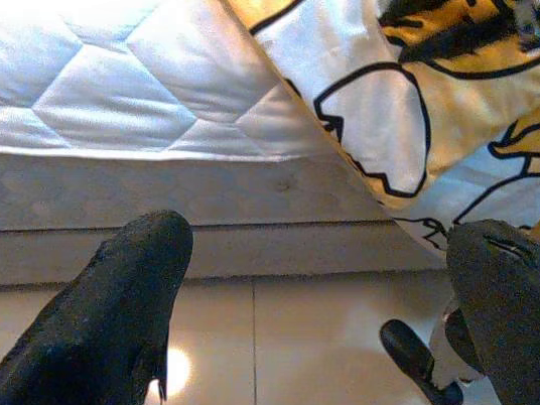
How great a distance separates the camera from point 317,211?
1.832 feet

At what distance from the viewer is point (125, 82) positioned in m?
0.371

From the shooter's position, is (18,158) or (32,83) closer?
(32,83)

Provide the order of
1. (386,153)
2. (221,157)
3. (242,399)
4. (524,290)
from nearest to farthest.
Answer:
1. (524,290)
2. (386,153)
3. (221,157)
4. (242,399)

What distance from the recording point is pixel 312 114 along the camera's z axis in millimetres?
340

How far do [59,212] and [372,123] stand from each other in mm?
416

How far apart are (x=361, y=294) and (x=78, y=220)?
53.8cm

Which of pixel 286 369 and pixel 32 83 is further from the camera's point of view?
pixel 286 369

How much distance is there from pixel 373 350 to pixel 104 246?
779 millimetres

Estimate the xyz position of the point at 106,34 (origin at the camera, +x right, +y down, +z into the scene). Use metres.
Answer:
(-0.140, -0.144, 0.354)

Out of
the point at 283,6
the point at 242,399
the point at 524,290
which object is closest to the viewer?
the point at 524,290

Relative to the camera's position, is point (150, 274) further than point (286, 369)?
No

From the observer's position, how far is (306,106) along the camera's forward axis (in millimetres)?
339

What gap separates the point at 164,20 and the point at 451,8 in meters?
0.232

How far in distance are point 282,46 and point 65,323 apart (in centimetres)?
28.8

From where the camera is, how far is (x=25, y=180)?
1.542ft

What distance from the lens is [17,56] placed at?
14.20 inches

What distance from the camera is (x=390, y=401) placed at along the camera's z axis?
0.738 metres

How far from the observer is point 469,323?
0.295 ft

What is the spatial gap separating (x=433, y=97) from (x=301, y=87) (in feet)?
0.358

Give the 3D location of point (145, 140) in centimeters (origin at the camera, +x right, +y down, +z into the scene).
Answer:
(-12.2, -6.1, 40.9)

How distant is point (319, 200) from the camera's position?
1.757 ft

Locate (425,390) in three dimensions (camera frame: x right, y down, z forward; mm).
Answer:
(296, 357, 761)
